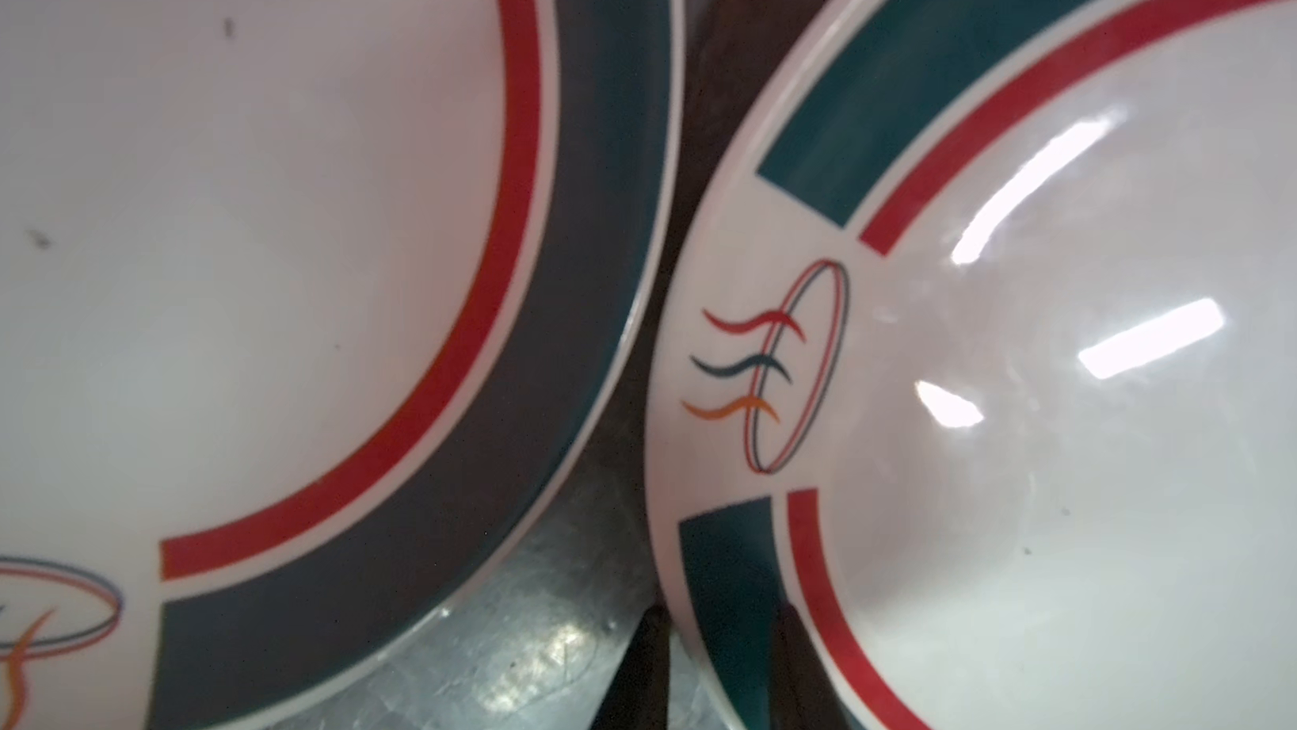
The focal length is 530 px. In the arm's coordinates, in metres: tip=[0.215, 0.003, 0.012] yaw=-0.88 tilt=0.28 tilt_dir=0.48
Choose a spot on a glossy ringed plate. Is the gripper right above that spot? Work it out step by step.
Glossy ringed plate: pixel (1113, 410)
Going straight down, the gripper lands at: (705, 641)
Offset right in the picture ≈ 0.067 m
Offset up in the picture ≈ 0.039 m
Picture right, in the arm's axes = (cos(yaw), sin(yaw)) = (cos(-0.88), sin(-0.88)) = (0.637, -0.771)
Picture up, in the arm's axes = (-sin(yaw), cos(yaw)) = (0.771, 0.637)
Move = offset right * picture right + offset up * picture up = 0.067 * (0.637, -0.771) + 0.039 * (0.771, 0.637) = (0.073, -0.027) m
Goal = tip + move = (0.215, 0.003) + (0.073, -0.027) = (0.288, -0.024) m
Distance to move = sqrt(0.073^2 + (-0.027)^2) = 0.078 m
Lined up (within 0.02 m)? 0.078 >= 0.02, so no
